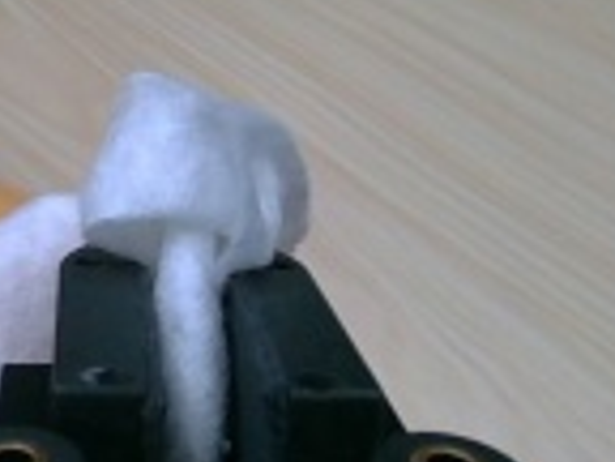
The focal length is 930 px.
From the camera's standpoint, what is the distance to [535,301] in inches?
10.81

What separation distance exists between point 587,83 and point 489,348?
0.427ft

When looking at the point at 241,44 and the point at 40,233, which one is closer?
the point at 40,233

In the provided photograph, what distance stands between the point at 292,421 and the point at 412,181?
0.774 ft

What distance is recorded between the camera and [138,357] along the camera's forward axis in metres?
0.078

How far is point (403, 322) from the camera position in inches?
10.39

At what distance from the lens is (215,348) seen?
3.56 inches

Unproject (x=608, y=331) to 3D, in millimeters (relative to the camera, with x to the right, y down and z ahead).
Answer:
(76, 26, 269)

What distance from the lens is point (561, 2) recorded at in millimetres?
388

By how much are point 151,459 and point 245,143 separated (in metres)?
0.045

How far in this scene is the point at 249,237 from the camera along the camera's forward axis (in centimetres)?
9.9

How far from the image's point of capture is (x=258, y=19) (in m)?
0.368

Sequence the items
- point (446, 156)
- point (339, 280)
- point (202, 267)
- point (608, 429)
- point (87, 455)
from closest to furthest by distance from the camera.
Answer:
1. point (87, 455)
2. point (202, 267)
3. point (608, 429)
4. point (339, 280)
5. point (446, 156)

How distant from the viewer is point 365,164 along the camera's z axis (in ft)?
1.019

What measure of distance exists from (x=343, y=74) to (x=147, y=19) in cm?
8.2

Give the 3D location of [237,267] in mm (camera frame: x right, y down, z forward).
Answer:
(-7, 4, 97)

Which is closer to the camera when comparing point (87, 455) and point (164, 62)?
point (87, 455)
